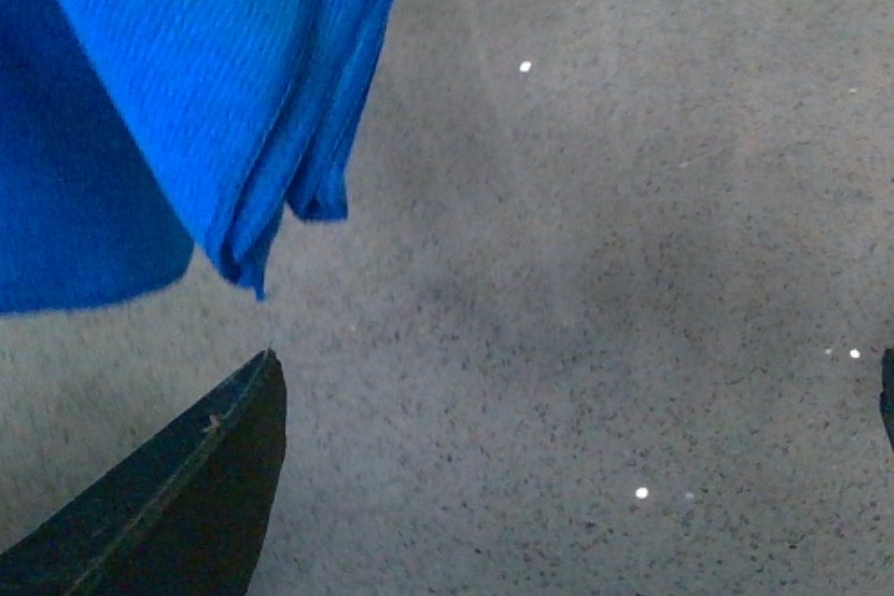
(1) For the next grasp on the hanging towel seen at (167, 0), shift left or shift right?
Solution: Left.
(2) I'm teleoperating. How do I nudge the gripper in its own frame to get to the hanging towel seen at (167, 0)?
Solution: Left 83 mm, up 30 mm, forward 82 mm.
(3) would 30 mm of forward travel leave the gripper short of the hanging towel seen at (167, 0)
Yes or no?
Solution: Yes.
